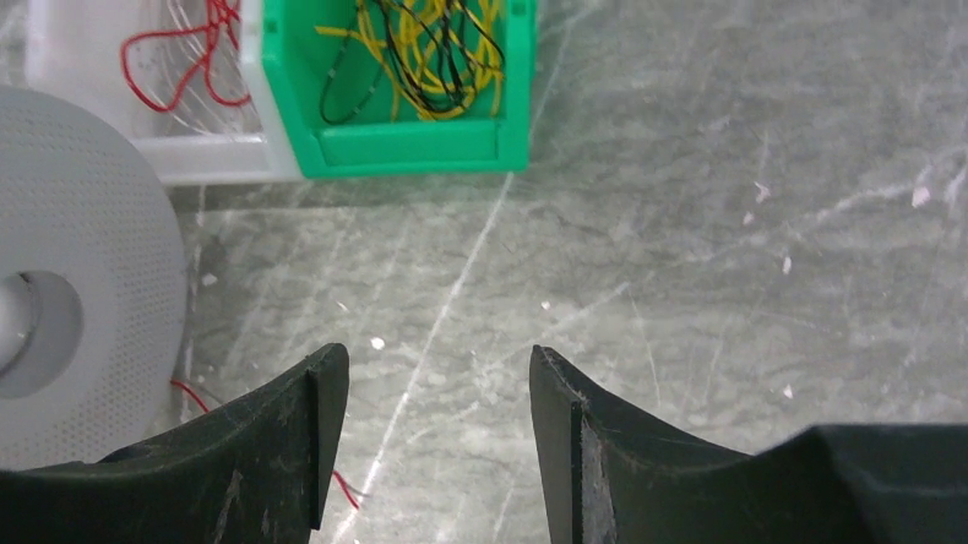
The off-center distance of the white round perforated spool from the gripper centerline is 7 inches left.
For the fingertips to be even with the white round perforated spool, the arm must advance 3 inches.
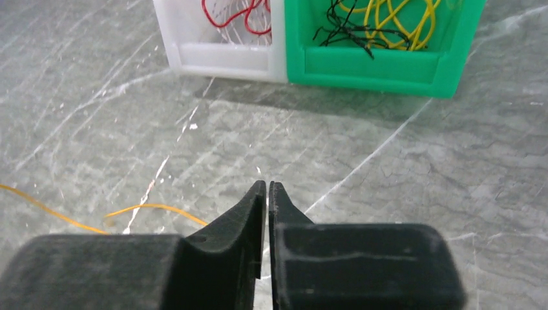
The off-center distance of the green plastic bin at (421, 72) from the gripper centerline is 4 inches right.
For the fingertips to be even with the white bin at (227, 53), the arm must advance 5 inches.
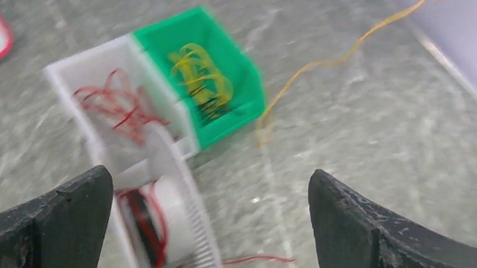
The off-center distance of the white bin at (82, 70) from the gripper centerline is 7 inches left.
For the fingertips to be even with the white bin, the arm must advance 12 inches.
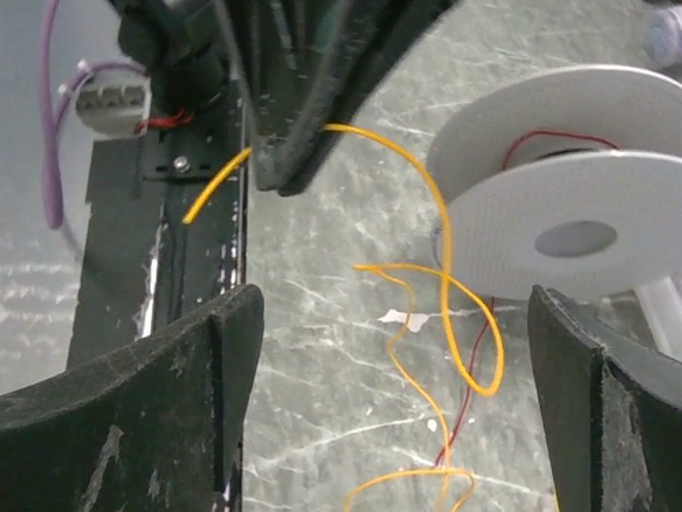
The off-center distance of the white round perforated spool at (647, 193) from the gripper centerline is 5 inches right.
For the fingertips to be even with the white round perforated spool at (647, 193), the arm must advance 6 inches.
